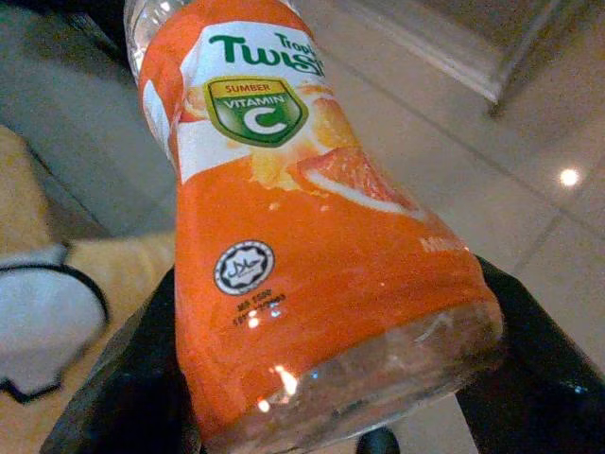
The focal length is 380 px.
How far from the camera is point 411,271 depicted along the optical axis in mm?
58

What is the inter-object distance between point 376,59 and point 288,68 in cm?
76.3

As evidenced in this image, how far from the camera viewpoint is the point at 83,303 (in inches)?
9.53

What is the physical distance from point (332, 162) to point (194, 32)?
0.053m

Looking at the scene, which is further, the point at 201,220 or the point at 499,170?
the point at 499,170

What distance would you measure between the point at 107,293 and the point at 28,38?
0.955m

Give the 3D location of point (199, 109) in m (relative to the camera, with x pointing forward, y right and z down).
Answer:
(0.079, -0.021, -0.023)

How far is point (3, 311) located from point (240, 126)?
0.214 meters

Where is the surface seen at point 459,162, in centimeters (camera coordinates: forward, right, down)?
(70.2, 28.8, -11.1)

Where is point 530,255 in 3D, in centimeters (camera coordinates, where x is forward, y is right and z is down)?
(65.3, 39.0, 5.7)

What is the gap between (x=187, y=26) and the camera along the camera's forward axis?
0.311 ft

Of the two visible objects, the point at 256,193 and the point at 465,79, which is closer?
the point at 256,193

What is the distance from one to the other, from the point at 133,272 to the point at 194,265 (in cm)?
23.8

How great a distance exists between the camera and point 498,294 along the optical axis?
68 mm

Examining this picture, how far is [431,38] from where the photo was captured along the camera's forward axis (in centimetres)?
73.6

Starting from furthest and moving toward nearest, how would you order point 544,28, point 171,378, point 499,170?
point 499,170 → point 544,28 → point 171,378

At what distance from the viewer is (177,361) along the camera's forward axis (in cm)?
6.0

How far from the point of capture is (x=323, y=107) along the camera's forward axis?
83mm

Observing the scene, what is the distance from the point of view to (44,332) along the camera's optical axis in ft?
0.743

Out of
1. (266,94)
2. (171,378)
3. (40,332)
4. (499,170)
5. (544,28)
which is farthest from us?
(499,170)

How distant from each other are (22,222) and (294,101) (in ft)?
1.222

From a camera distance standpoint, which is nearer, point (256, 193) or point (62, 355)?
point (256, 193)

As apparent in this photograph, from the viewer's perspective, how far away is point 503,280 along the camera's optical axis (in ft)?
0.234
